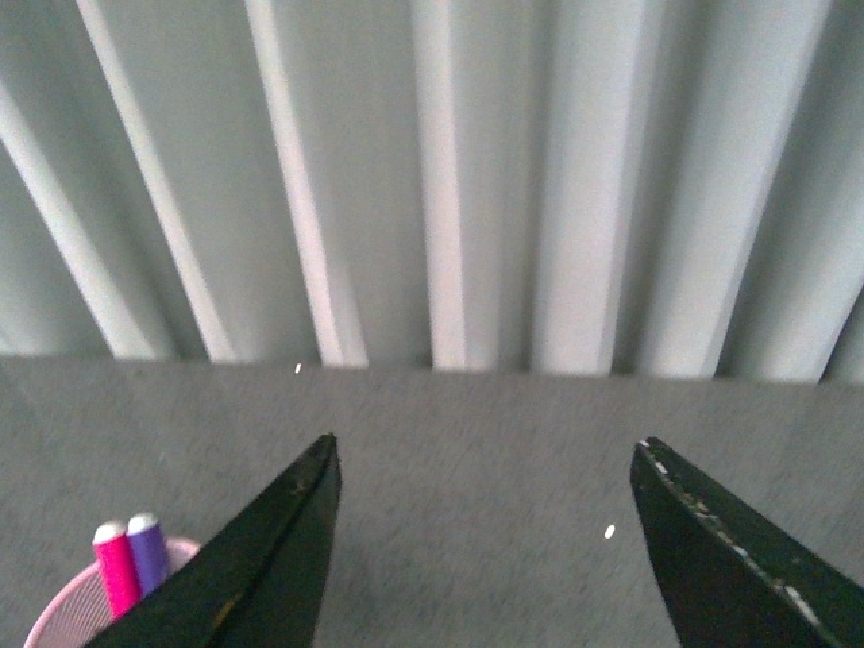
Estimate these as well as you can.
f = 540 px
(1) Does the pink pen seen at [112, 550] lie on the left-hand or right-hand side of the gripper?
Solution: The answer is left.
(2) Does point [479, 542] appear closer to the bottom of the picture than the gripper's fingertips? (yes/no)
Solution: Yes.
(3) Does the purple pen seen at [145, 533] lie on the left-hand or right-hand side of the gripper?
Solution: The answer is left.
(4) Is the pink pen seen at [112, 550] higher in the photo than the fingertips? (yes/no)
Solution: No.
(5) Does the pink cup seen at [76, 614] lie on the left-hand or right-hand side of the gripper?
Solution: The answer is left.
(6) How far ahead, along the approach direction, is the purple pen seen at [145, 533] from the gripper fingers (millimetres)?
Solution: Around 108 millimetres to go.
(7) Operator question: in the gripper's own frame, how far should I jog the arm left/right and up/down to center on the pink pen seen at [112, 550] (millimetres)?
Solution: It's 169 millimetres left and 160 millimetres down.
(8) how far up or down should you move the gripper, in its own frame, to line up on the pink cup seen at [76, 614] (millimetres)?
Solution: Move 191 millimetres down.
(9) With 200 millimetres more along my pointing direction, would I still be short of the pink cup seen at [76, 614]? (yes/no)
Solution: No
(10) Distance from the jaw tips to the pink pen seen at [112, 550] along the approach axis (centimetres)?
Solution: Still 10.0 centimetres.
